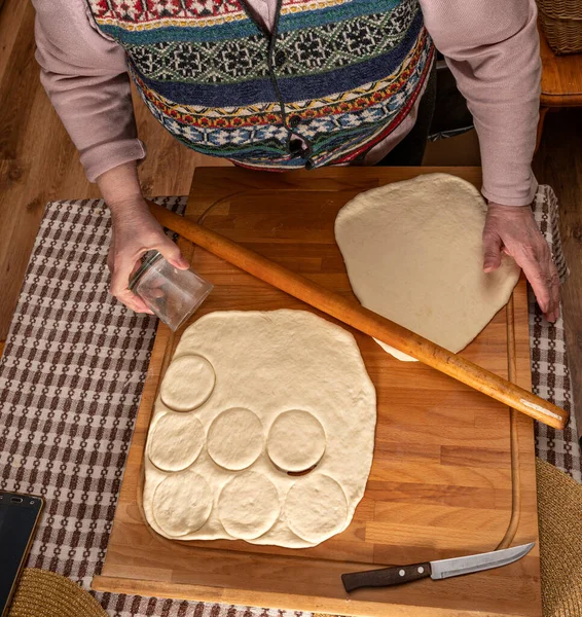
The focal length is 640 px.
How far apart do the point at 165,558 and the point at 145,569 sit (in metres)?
0.03

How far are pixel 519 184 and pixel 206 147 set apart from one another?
1.76ft

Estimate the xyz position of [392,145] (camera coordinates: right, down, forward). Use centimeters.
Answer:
(20, -32, 125)

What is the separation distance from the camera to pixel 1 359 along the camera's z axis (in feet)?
4.40

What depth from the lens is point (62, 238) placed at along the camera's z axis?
1.45m

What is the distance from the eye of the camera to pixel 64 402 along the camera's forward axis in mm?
1269

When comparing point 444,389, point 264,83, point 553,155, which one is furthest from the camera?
point 553,155

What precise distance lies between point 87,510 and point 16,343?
397 millimetres

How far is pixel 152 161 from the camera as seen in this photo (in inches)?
96.9

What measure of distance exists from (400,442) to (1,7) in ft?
9.41

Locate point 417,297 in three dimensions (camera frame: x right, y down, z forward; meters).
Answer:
(0.23, -0.02, 1.15)

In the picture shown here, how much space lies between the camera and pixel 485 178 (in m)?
1.12

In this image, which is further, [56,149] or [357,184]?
[56,149]

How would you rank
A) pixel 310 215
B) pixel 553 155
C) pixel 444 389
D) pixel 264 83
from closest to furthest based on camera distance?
1. pixel 264 83
2. pixel 444 389
3. pixel 310 215
4. pixel 553 155

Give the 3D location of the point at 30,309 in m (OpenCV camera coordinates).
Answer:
(-0.56, 0.00, 1.37)

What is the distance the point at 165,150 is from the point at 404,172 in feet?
4.72

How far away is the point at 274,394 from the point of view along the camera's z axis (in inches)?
43.2

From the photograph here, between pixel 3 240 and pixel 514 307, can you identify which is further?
pixel 3 240

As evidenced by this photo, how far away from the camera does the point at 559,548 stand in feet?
3.41

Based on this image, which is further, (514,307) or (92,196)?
(92,196)

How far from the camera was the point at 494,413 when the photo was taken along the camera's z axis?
104 cm

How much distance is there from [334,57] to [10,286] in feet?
5.91

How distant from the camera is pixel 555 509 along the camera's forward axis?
106 cm
